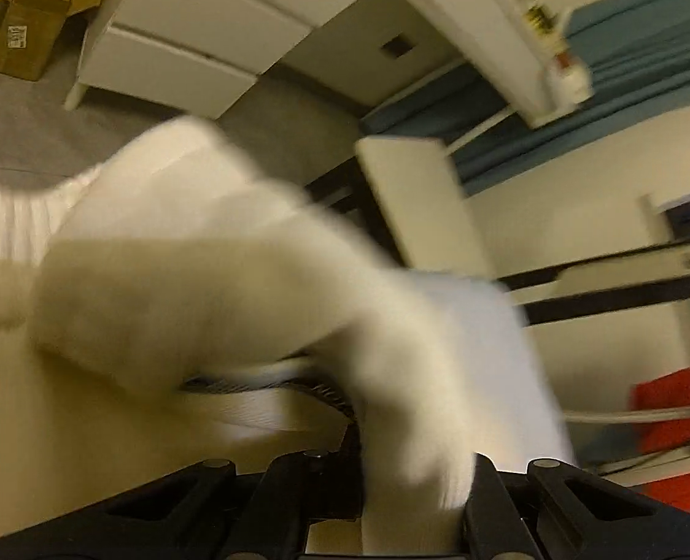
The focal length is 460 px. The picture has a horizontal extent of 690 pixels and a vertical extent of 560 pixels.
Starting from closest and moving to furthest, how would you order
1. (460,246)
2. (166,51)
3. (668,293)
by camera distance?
(668,293) < (166,51) < (460,246)

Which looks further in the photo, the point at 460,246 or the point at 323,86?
the point at 323,86

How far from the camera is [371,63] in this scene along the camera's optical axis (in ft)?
5.12

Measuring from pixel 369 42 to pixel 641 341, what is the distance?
4.443ft

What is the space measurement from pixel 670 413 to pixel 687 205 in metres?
0.88

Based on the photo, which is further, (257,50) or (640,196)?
(640,196)

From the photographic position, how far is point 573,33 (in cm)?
133.9

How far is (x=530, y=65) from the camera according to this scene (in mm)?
1100

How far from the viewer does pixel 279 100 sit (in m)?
1.43

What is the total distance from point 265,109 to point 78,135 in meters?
0.64

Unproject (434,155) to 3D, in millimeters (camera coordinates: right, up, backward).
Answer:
(220, 315, -1109)

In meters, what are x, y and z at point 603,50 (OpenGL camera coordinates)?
(0.868, 0.830, -1.274)

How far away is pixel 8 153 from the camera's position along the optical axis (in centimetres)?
72.2

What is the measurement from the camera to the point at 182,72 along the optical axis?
33.80 inches

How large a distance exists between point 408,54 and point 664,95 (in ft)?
3.03

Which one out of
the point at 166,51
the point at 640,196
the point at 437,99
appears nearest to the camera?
the point at 166,51

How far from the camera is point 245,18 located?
77.4 centimetres

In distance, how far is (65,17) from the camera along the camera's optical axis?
0.69m

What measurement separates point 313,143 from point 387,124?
15.11 inches

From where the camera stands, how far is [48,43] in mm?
727

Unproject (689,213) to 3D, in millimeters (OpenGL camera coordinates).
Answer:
(1151, 257, -1229)

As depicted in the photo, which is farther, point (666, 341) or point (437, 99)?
point (437, 99)

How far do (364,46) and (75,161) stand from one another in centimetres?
105.2
